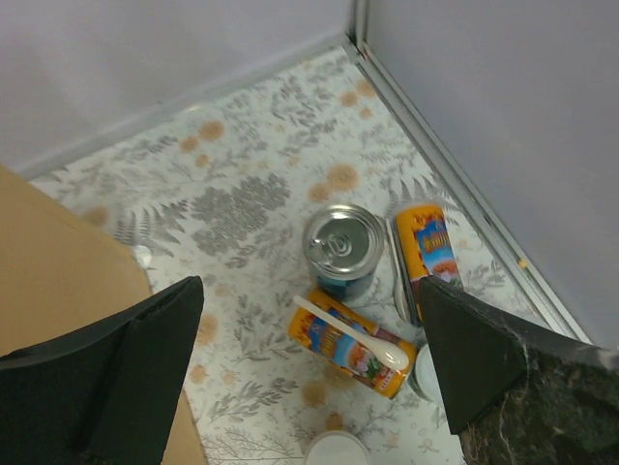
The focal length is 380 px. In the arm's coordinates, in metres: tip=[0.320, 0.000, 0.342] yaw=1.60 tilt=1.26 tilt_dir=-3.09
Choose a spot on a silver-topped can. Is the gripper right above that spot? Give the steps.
Silver-topped can: pixel (342, 245)
Going straight down, the gripper lands at: (333, 352)
Error right in the image ≈ 0.013 m
Error up in the image ≈ 0.103 m
Image right, in the arm's axes = (cos(yaw), sin(yaw)) = (cos(1.60), sin(1.60)) = (-0.029, 1.000)
Image up, in the arm's axes = (-sin(yaw), cos(yaw)) = (-1.000, -0.029)
Move = error right × image right + error up × image up = 0.013 × (-0.029, 1.000) + 0.103 × (-1.000, -0.029) = (-0.103, 0.010) m
New position = tip + move = (0.320, 0.000) + (-0.103, 0.010) = (0.217, 0.010) m
Length of the move = √((-0.103)² + 0.010²) = 0.103 m
Lined up (within 0.02 m)? 0.103 ≥ 0.02, so no
